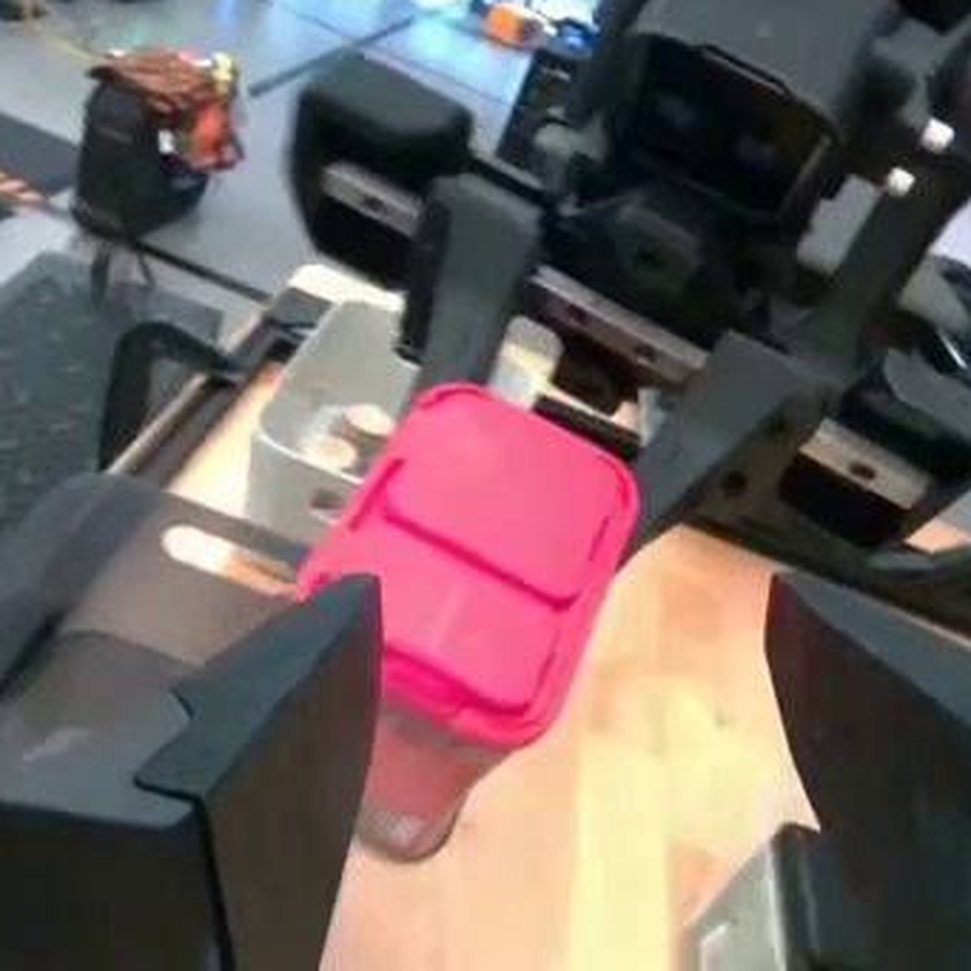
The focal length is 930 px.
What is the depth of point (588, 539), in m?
0.167
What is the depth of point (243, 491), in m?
0.518
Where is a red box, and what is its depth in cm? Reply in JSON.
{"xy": [488, 519], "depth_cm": 16.2}
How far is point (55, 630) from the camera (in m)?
0.399
